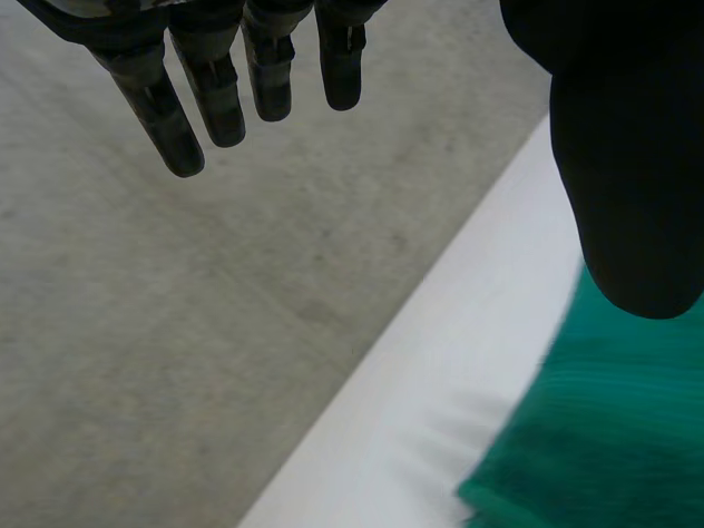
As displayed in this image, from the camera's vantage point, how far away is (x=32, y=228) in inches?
22.01

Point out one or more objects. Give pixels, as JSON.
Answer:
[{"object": "towel", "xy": [619, 433]}]

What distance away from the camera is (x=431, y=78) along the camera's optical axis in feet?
2.581

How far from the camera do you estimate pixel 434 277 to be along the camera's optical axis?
2.184ft

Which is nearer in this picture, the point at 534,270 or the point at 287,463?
the point at 534,270

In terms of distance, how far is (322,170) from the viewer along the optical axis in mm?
695

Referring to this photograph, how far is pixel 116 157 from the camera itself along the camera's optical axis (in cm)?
60.4

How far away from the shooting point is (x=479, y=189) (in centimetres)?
78.2

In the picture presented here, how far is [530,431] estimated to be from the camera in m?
0.266

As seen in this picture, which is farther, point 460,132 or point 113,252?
point 460,132

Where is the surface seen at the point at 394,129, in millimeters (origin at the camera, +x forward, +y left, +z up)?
(747, -73, 229)

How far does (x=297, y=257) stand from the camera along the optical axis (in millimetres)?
661

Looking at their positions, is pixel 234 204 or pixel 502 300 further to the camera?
pixel 234 204

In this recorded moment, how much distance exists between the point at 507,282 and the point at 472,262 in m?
0.136

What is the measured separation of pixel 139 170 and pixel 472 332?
0.495 metres

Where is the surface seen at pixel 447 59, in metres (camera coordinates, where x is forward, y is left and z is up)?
(0.804, -0.175, 0.376)

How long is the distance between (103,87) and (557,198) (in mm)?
621

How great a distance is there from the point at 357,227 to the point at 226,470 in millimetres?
398
